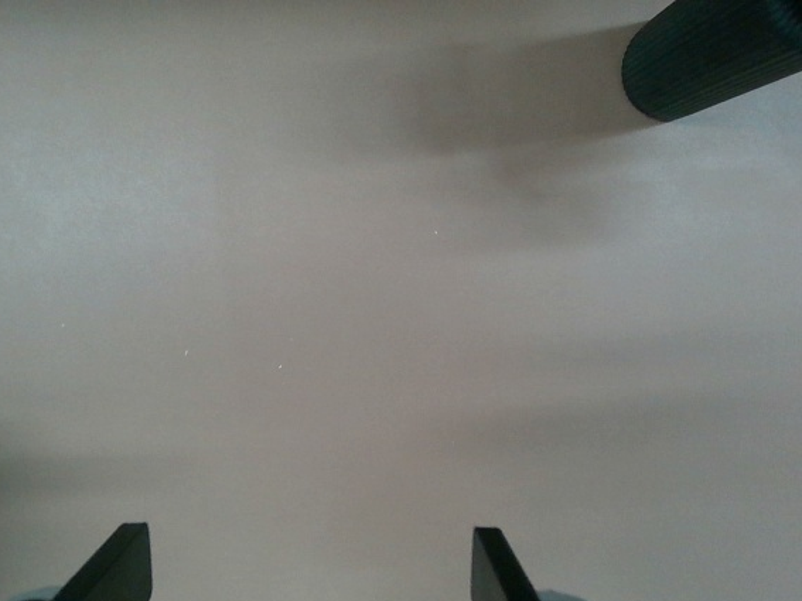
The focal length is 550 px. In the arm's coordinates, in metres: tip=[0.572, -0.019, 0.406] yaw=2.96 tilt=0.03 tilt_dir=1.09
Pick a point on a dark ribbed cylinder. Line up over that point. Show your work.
Dark ribbed cylinder: at (703, 53)
Where the gripper would land: (341, 344)
Error right in the image ≈ 0.266 m
Error up in the image ≈ 0.229 m
Image right, in the arm's axes = (cos(yaw), sin(yaw)) = (cos(2.96), sin(2.96)) = (-0.984, 0.181)
Image up, in the arm's axes = (-sin(yaw), cos(yaw)) = (-0.181, -0.984)
Move = error right · image right + error up · image up = 0.266 · (-0.984, 0.181) + 0.229 · (-0.181, -0.984) = (-0.303, -0.177) m
Goal = tip + move = (0.572, -0.019) + (-0.303, -0.177) = (0.269, -0.196) m
Distance to move = √((-0.303)² + (-0.177)²) = 0.351 m
Lined up already (within 0.02 m)? 0.351 ≥ 0.02, so no
